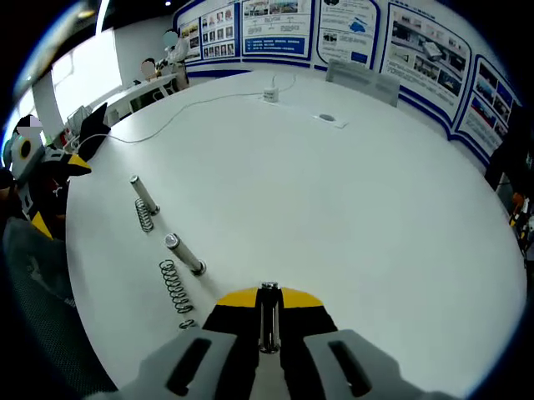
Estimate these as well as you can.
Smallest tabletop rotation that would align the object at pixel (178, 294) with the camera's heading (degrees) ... 35 degrees
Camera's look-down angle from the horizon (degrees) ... 50 degrees
